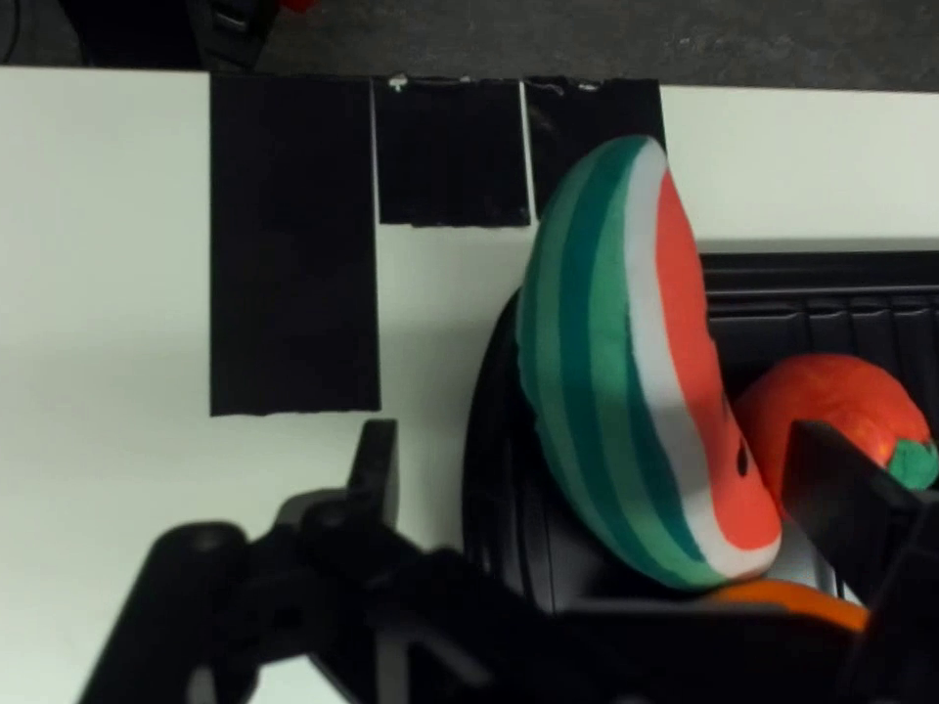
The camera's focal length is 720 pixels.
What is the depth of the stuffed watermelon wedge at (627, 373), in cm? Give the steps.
Real size ≈ 4.5 cm
Endpoints: (530, 404), (715, 347)
Size in pixels = √((715 − 530)² + (404 − 347)²) = 194 px
Depth = focal length × real size / size in pixels = 720 × 4.5 / 194 = 16.7 cm
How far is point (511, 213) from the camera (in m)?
0.24
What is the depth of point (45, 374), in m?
0.20
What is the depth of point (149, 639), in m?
0.09
